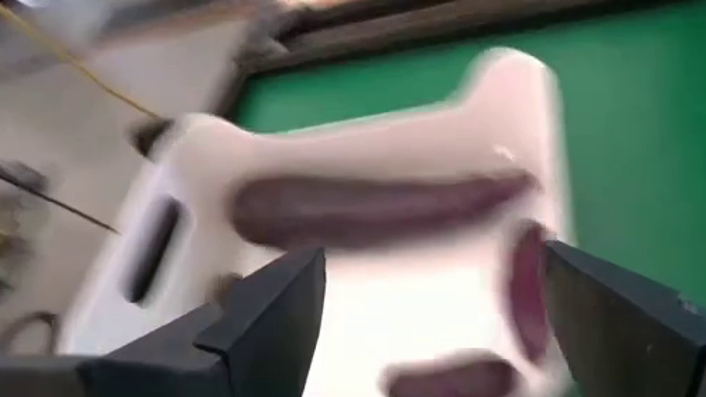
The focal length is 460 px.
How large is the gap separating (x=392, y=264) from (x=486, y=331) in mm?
59

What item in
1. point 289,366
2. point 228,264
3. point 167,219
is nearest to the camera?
point 289,366

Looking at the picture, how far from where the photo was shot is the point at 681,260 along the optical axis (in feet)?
0.576

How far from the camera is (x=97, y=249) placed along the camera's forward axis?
193.6 centimetres

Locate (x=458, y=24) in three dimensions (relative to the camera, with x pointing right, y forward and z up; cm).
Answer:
(7.2, 30.1, 11.8)

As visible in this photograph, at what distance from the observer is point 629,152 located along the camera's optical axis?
0.691 ft

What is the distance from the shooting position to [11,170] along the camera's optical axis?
8.330ft

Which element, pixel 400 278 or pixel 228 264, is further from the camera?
pixel 228 264

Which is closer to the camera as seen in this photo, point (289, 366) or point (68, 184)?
point (289, 366)

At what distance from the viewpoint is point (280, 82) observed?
37.4 centimetres

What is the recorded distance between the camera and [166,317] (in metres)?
0.224

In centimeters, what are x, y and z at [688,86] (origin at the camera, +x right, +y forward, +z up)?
(17.1, 21.5, 5.7)

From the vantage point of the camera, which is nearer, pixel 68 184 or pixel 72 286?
pixel 72 286

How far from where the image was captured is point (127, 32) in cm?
321.3

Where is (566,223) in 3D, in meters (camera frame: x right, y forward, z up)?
(0.101, 0.207, -0.012)

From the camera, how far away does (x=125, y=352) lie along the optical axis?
0.063 m

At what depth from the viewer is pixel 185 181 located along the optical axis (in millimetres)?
247

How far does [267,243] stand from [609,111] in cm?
19.7

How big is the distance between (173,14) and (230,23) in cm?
69.2

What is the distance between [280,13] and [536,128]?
30.8cm

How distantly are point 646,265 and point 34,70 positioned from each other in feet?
13.745

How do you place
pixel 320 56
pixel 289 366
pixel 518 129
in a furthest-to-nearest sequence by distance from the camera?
pixel 320 56 > pixel 518 129 > pixel 289 366

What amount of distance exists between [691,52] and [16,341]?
2.237 meters
